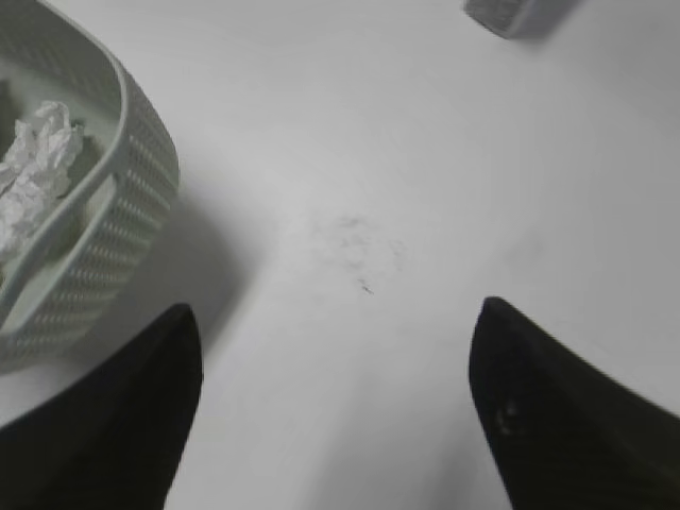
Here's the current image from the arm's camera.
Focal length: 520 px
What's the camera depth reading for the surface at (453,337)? 0.313 m
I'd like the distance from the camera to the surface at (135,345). 0.097 m
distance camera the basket 0.195 m
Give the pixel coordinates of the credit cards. Not in this picture
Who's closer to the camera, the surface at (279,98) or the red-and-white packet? Not found
